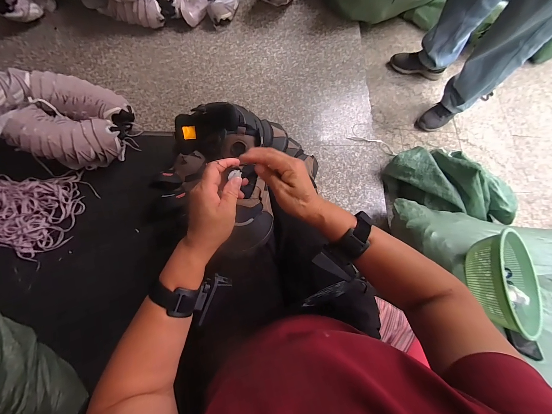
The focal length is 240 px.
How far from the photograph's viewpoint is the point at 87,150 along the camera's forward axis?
872mm

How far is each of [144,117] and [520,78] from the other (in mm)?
2072

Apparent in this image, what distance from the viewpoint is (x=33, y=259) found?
0.864 meters

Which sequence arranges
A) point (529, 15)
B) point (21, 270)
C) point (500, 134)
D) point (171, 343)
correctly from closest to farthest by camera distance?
point (171, 343) < point (529, 15) < point (21, 270) < point (500, 134)

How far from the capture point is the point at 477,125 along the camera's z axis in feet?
4.024

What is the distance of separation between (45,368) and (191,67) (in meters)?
1.264

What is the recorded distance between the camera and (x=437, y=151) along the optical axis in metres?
0.913

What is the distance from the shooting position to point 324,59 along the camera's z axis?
1.194m

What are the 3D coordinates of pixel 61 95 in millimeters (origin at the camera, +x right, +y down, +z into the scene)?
(-825, -429, 913)

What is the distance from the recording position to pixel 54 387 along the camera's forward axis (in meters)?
0.671

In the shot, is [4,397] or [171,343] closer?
[171,343]

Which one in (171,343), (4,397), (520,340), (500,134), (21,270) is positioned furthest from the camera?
(500,134)

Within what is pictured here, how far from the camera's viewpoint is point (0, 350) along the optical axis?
0.581 metres

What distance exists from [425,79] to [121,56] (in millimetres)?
1588

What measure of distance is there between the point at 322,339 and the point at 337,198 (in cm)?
73.7

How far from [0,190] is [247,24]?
4.337ft

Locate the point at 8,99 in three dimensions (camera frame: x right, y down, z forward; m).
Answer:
(-1.106, -0.446, 0.984)

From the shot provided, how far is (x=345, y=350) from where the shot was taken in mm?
268

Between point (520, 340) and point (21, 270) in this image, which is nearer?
point (520, 340)

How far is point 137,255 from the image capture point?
3.324 ft

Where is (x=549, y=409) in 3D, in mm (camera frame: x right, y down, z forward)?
(218, 161, 189)

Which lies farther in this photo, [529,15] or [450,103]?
[450,103]

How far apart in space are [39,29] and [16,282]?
125.7 cm
